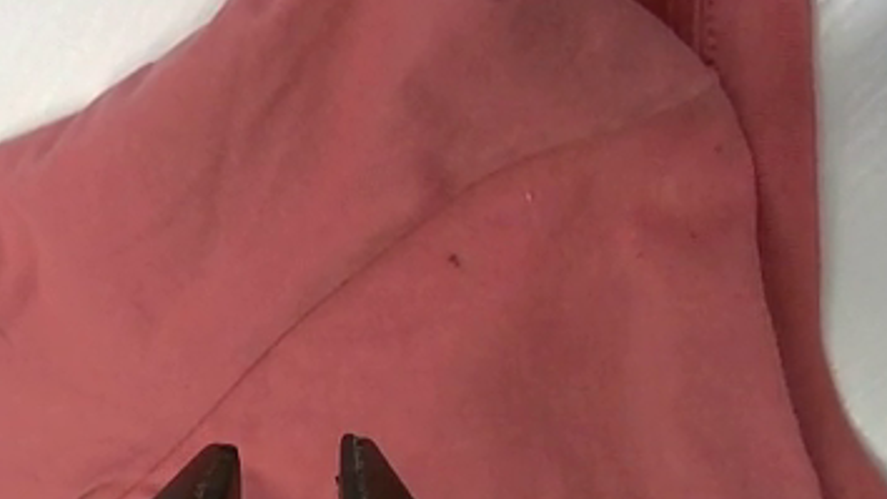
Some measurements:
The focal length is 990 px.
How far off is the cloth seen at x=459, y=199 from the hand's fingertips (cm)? roughly 10.4 cm
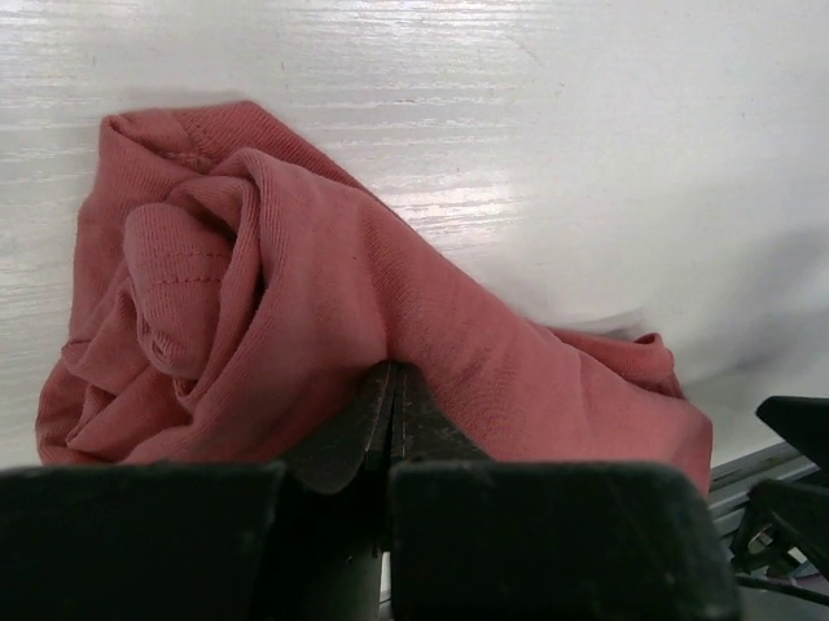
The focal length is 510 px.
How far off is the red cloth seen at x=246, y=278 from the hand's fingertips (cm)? roughly 5.5 cm
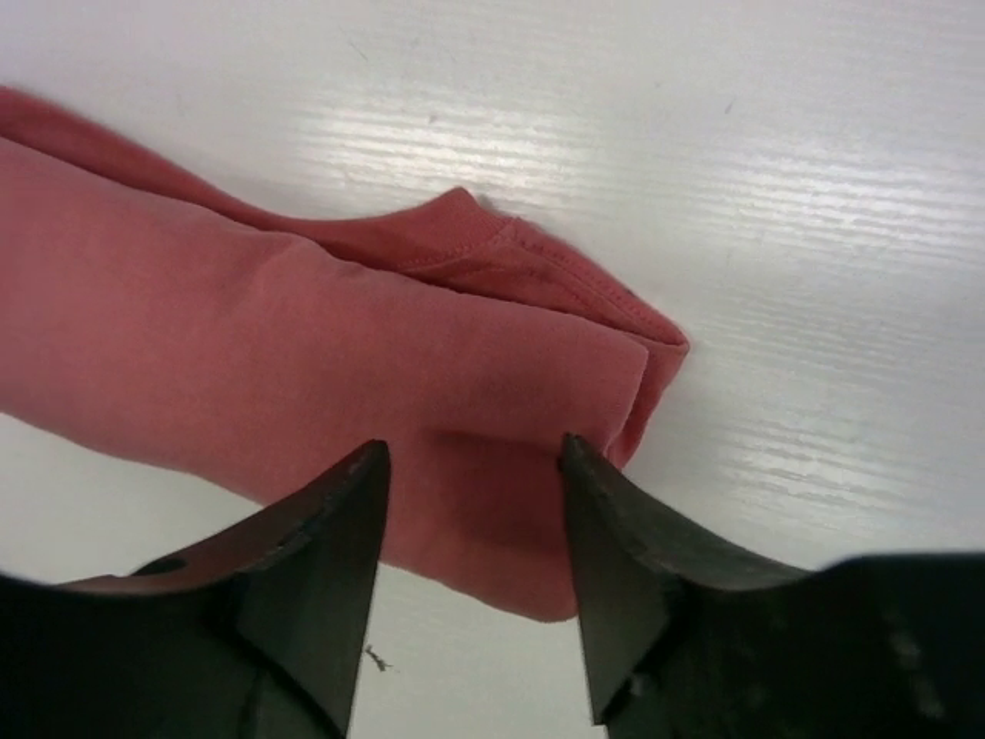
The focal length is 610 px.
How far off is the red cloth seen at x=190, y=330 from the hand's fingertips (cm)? roughly 8.9 cm
